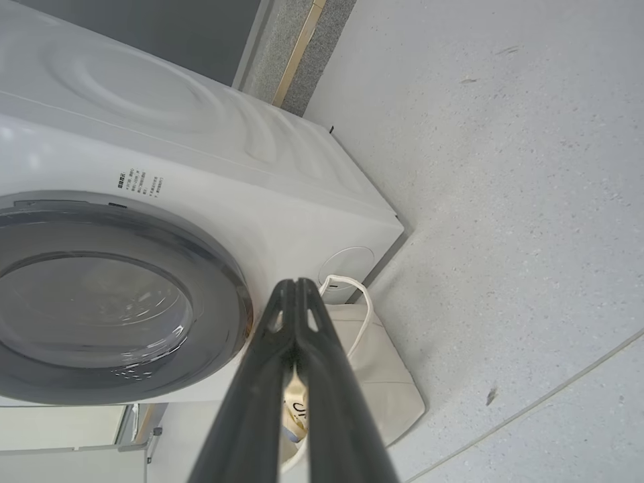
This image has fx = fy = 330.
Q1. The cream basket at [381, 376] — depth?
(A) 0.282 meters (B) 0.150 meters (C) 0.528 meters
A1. C

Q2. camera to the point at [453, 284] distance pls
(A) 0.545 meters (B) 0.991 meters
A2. A

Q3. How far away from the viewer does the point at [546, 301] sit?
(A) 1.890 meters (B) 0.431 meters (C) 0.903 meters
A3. B

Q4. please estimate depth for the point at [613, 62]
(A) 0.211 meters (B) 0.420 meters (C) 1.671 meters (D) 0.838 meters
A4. B

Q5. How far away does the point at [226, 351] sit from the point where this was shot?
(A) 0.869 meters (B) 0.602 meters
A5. B

